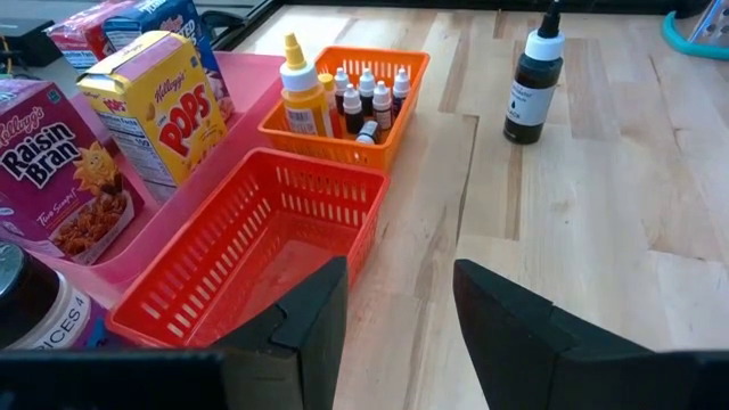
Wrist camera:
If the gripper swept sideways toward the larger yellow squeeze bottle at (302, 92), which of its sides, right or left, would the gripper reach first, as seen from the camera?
right
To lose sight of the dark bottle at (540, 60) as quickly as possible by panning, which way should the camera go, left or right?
left
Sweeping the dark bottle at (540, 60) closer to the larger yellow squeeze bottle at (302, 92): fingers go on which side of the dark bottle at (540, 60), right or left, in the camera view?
right
